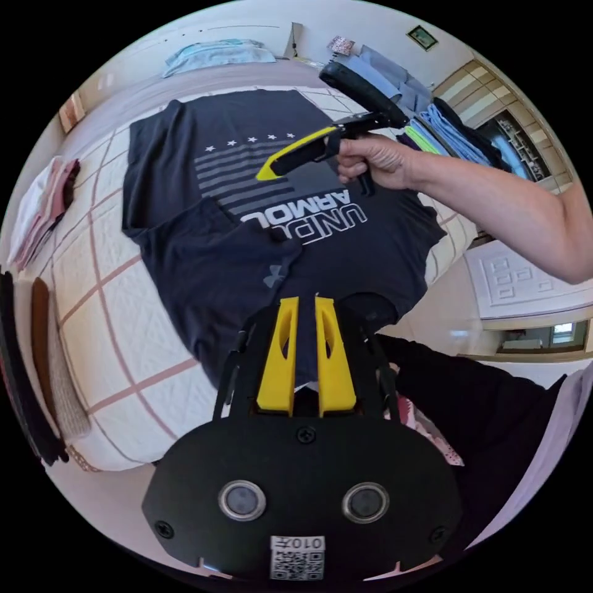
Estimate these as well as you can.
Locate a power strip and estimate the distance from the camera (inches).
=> not found
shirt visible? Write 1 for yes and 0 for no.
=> 1
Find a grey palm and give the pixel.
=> no grey palm in this image
